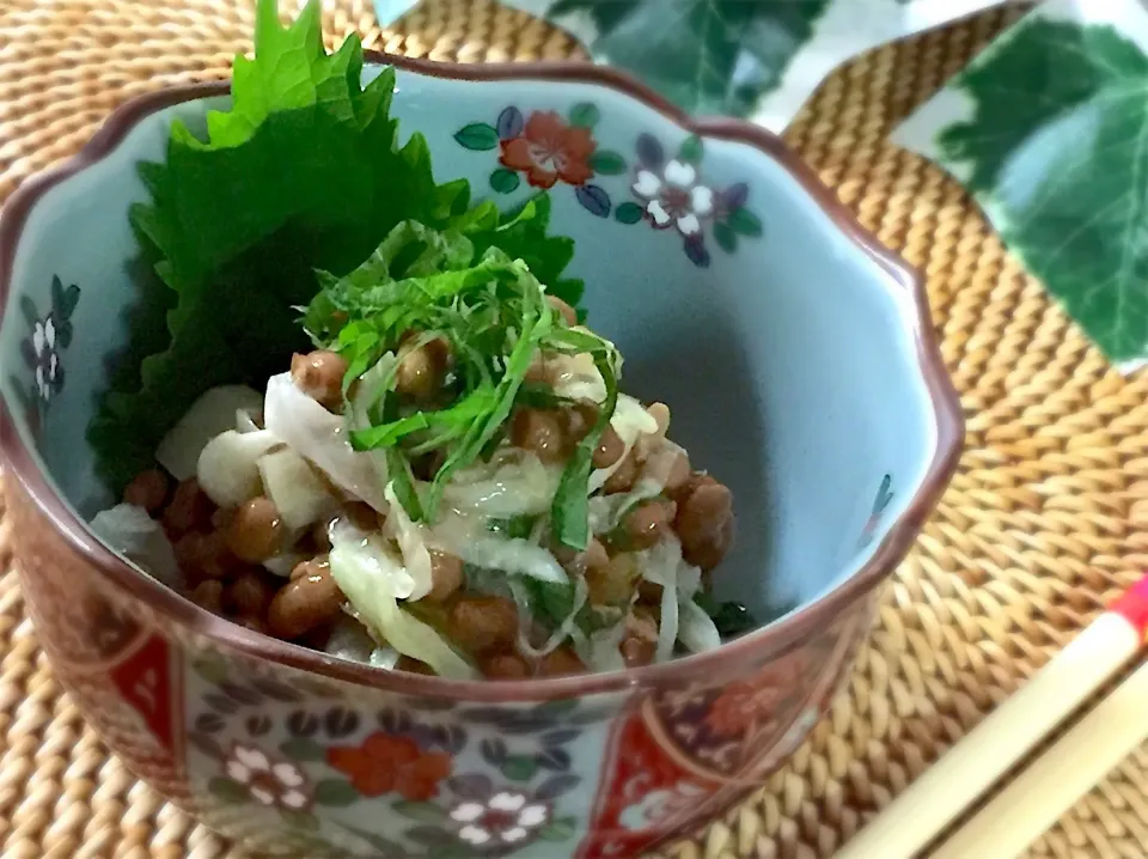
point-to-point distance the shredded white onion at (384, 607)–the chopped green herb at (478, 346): 0.03 m.
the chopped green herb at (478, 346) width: 0.04 m.
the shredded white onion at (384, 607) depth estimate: 0.22 m.
